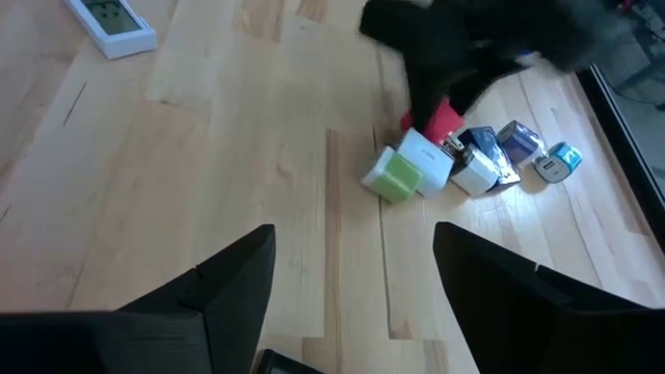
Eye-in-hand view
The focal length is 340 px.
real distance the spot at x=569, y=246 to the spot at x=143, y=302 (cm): 37.2
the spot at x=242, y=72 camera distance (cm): 26.8
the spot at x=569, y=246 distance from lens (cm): 32.0
